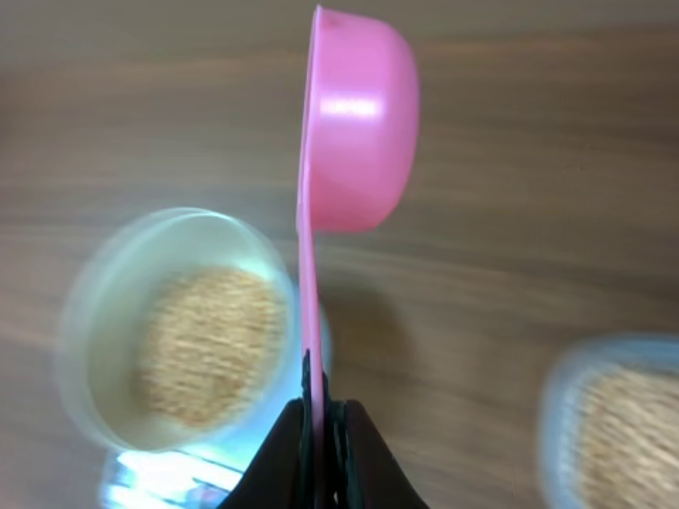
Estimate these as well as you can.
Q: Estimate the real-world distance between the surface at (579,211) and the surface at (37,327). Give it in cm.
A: 52.5 cm
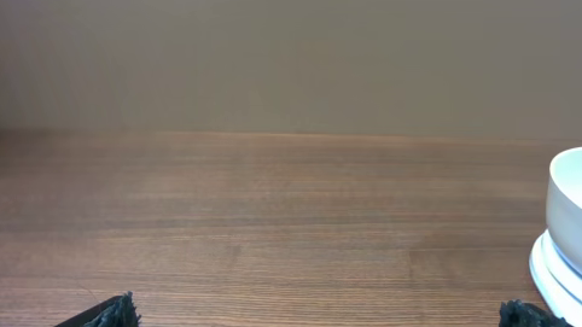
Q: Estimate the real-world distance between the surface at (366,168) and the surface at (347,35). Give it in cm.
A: 19.1 cm
